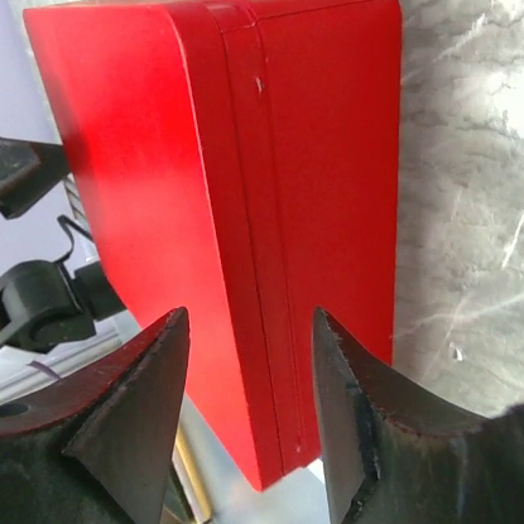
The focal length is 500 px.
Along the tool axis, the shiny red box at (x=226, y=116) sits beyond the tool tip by 4 centimetres.
